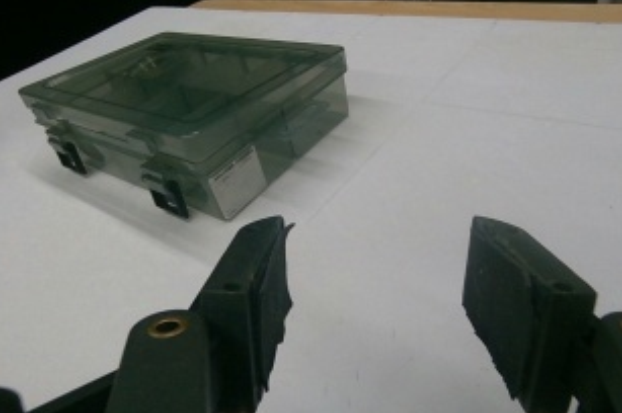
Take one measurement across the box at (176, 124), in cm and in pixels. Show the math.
Real span: about 19.5 cm
Opposite edges: (35, 114), (322, 136)
Span in pixels = sqrt((322 - 35)^2 + (136 - 114)^2) = 288 px
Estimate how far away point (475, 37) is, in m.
0.37
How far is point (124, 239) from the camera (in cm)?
25.5
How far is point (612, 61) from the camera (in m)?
0.30
